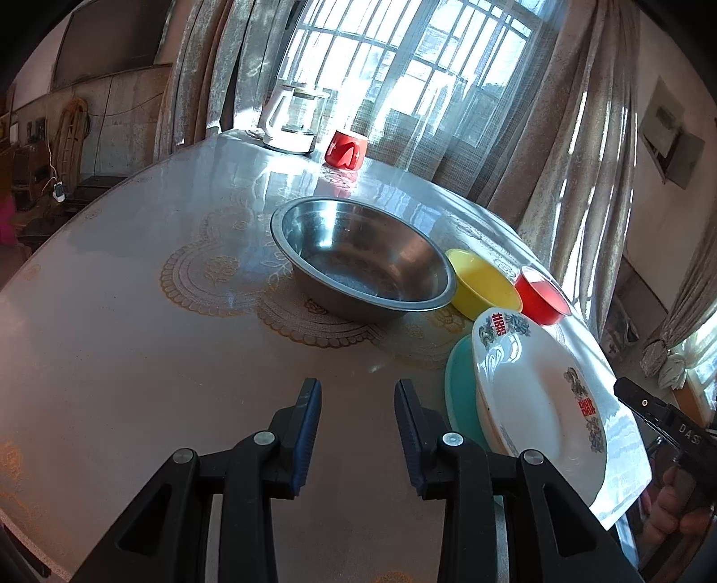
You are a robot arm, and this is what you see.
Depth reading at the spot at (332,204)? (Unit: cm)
27.8
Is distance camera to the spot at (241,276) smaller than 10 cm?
Nope.
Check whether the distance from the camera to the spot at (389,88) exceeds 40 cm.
Yep.
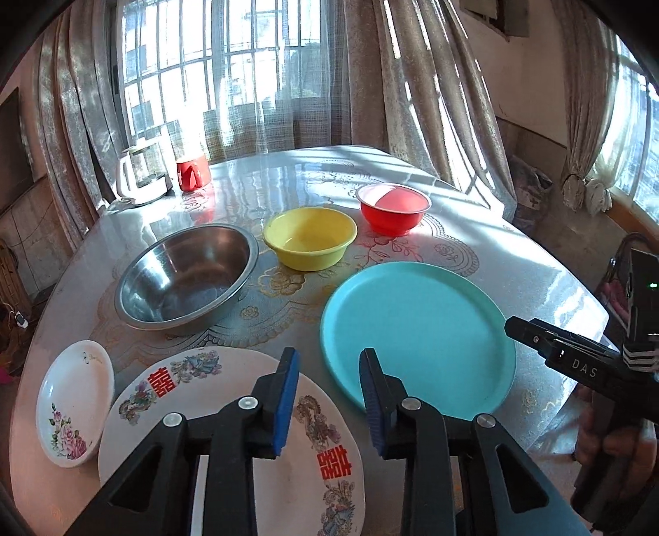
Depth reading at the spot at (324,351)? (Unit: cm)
21.4
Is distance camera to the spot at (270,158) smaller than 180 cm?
Yep.
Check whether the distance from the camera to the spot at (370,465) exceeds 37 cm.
Nope.
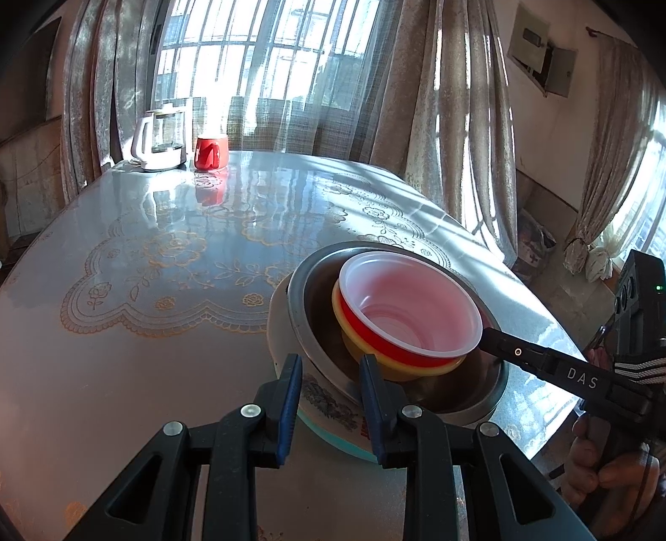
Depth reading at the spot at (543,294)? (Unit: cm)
169.6
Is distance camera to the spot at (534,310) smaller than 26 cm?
Nope.
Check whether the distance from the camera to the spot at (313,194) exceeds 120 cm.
Nope.
